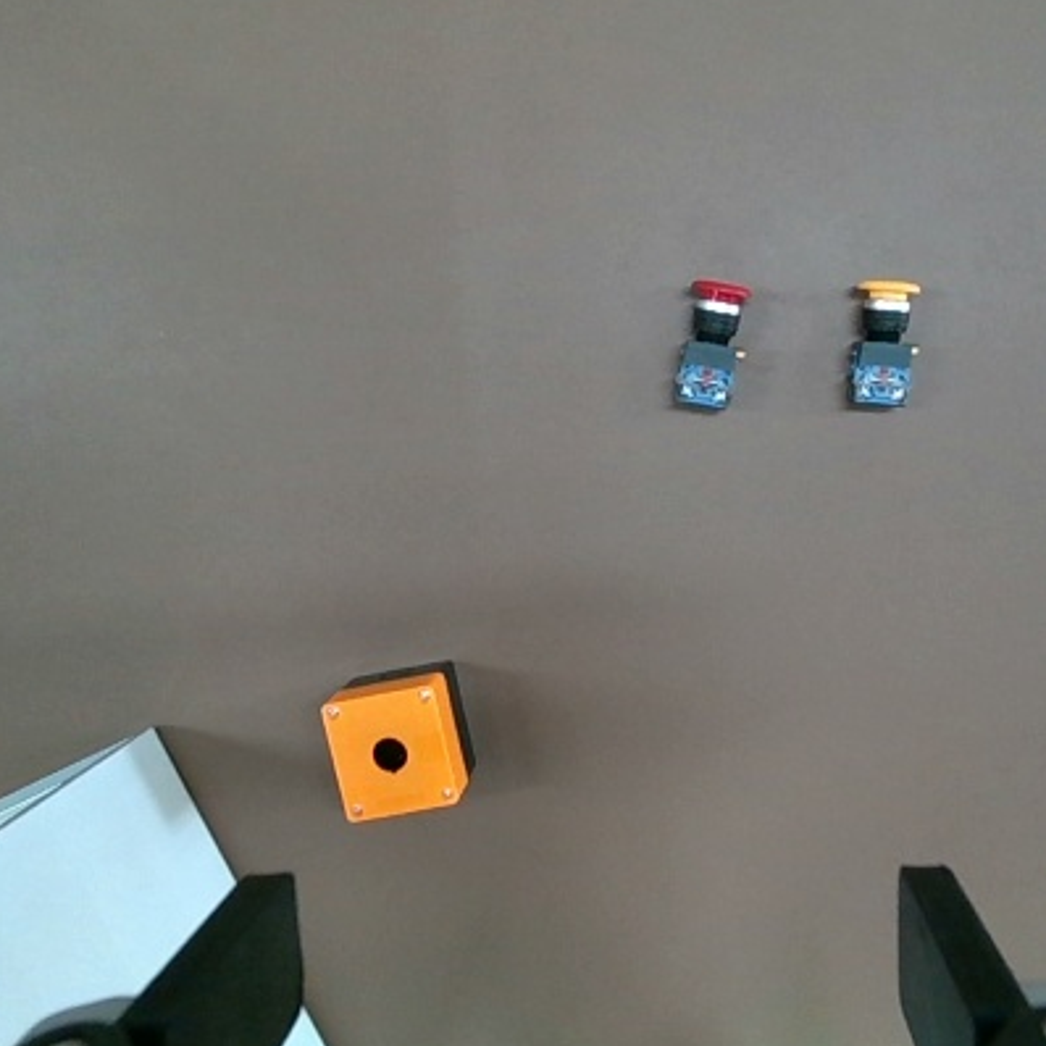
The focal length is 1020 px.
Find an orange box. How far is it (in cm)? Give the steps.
Position in the image: (400, 742)
Edges: (332, 759), (467, 727)
Apparent span = sqrt((467 - 332)^2 + (759 - 727)^2) = 139 px
Actual span ≈ 8.5 cm
Distance from the camera = focal length * actual span / apparent span = 1020 * 8.5 / 139 = 62.4 cm
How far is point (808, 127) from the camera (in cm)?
64.2
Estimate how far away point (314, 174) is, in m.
0.647
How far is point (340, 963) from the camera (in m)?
0.711
